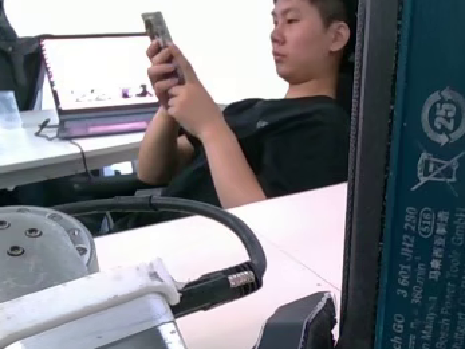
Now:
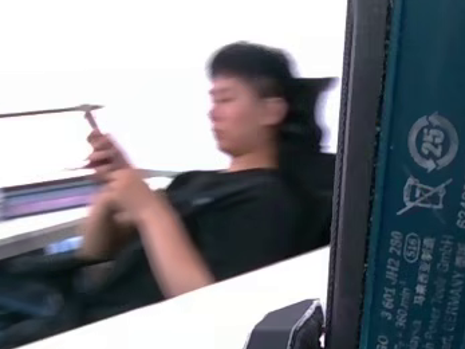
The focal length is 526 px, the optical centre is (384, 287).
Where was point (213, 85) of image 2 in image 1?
[277, 4]
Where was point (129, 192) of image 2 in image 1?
[188, 109]
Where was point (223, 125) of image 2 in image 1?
[285, 48]
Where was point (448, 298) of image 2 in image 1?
moved
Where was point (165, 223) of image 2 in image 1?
[225, 143]
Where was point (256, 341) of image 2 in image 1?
on the gripper
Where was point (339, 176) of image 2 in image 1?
on the gripper
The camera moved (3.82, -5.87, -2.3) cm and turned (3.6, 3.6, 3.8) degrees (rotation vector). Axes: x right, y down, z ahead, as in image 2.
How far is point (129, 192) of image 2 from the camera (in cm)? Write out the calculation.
In image 1: (188, 109)
Lens distortion: small
With the camera's turn undone = (188, 109) rotated by (-3.6, -3.6, -3.8) degrees = (143, 155)
Disparity in y = 155 - 192 = -37 px
Pixels from centre = 155 - 287 = -132 px
Depth = (focal length * move down - pixels from centre * move ahead) / disparity = (526 * (-5.87) - (-132) * (-2.3)) / (-37) = (-3087.62 - 303.6) / (-37) = -3391.22 / (-37) = 91.7 cm
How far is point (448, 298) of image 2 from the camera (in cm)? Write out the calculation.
In image 1: it moved, so can't triangulate
Estimated depth: about 6.4 cm
